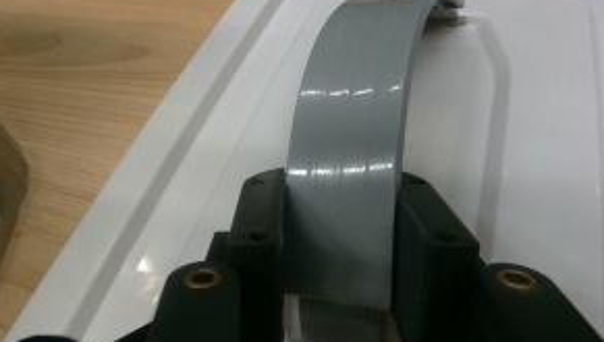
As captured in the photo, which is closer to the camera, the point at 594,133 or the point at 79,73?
the point at 594,133

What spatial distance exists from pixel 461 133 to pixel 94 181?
131 mm

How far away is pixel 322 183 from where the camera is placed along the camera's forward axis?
9.2 cm

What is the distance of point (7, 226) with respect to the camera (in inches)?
6.20

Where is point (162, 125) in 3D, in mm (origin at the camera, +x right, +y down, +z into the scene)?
(-50, -16, 162)

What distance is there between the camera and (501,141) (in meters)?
0.14

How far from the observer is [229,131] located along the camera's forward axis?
6.43 inches

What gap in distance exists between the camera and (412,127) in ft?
0.52

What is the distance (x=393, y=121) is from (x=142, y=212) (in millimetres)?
82

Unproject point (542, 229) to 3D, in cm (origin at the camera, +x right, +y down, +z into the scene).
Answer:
(6.0, 1.5, 11.3)

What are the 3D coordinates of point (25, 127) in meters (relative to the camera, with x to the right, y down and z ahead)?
(-0.115, -0.018, 0.184)

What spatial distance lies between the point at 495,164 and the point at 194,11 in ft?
0.50

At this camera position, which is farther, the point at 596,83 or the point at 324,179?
the point at 596,83

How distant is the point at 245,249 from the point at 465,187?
0.268 feet

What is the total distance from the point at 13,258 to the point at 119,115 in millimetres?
66

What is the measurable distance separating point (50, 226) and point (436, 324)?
137 millimetres

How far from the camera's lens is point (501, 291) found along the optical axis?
0.222 ft

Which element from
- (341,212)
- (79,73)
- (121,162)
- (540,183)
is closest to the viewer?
(341,212)

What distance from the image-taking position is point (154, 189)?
0.14 m

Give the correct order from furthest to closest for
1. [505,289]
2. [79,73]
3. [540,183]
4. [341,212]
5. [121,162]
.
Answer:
1. [79,73]
2. [121,162]
3. [540,183]
4. [341,212]
5. [505,289]

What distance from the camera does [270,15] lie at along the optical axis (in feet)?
0.66

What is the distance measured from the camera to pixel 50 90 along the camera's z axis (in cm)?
19.6

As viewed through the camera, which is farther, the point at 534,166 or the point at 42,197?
the point at 42,197
